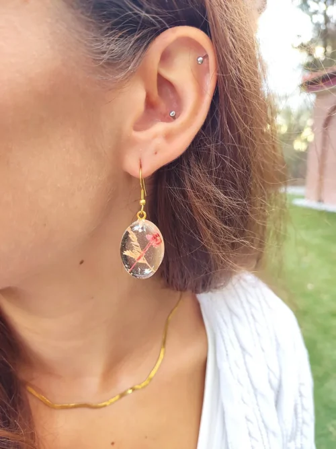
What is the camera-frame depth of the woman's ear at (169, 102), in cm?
13.3
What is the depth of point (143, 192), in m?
0.130
